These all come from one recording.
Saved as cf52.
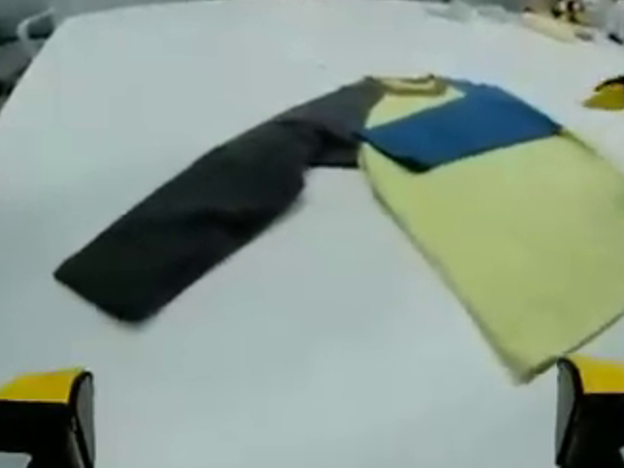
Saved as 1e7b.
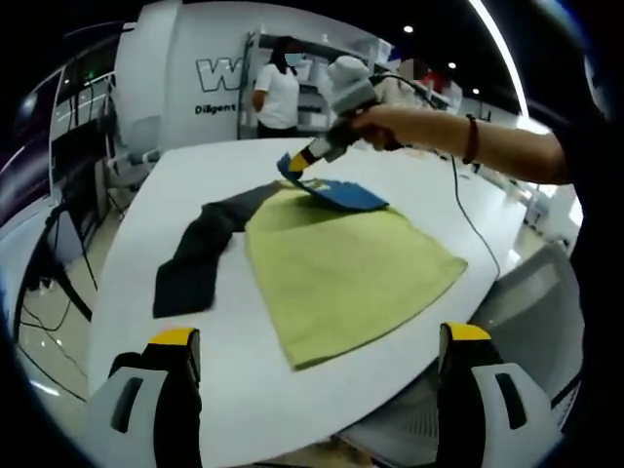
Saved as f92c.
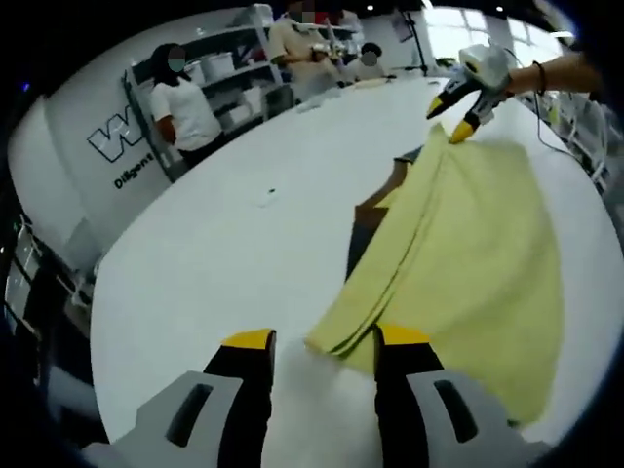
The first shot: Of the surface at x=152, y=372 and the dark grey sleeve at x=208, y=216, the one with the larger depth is the dark grey sleeve at x=208, y=216.
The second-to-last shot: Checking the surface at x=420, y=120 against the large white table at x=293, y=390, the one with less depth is the large white table at x=293, y=390.
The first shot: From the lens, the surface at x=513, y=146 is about 44 centimeters away.
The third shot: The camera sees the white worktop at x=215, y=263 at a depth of 23 centimeters.
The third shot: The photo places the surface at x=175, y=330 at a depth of 17 centimeters.
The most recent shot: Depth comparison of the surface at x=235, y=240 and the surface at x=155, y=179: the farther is the surface at x=155, y=179.
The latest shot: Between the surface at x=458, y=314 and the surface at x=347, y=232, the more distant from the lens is the surface at x=347, y=232.
